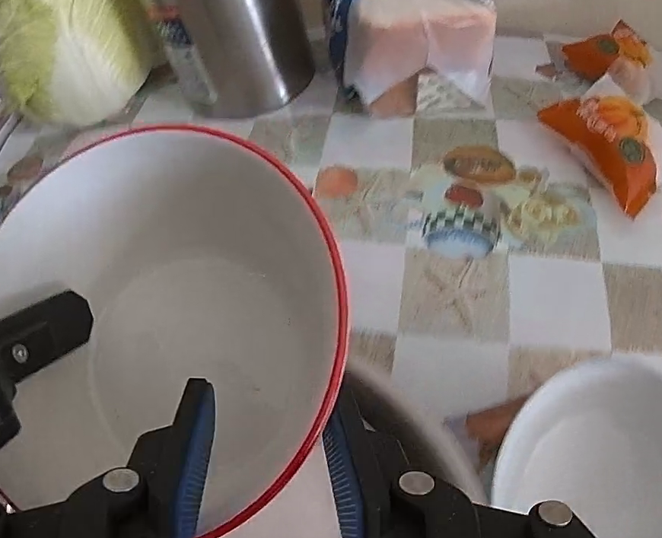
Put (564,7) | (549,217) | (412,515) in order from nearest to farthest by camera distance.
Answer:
(412,515) < (549,217) < (564,7)

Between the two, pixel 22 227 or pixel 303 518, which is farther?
pixel 303 518

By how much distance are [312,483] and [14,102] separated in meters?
0.410

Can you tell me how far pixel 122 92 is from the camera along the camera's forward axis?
0.387m

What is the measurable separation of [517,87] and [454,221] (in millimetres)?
160

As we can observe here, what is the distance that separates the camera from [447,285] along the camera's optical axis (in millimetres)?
278

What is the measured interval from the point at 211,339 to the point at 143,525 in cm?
9.2

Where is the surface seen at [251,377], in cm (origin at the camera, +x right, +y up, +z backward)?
(-2.5, -3.5, -14.8)

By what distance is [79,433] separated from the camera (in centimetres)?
13.1

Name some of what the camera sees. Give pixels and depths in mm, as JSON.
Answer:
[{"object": "counter", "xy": [558, 282], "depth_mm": 268}]

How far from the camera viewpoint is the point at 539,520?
0.069m

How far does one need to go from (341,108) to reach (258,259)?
26.1 centimetres

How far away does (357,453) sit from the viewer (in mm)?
89

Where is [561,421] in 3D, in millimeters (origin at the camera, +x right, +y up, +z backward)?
(113, -71, -197)

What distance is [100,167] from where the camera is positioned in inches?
5.07

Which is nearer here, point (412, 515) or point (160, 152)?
point (412, 515)

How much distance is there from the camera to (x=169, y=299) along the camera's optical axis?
0.524 feet

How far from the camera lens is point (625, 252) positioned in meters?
0.270
